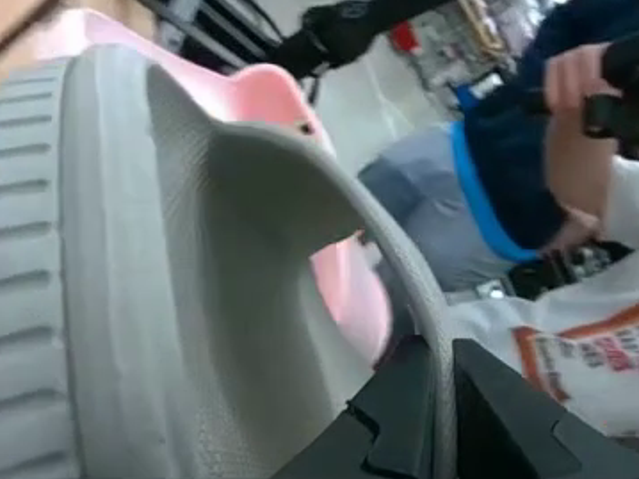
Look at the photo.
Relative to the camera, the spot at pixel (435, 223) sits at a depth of 53in.
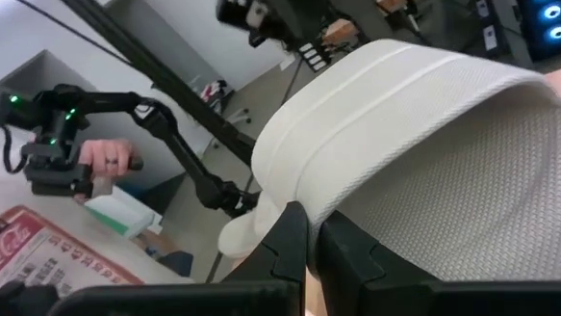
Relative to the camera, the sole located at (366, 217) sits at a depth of 6in.
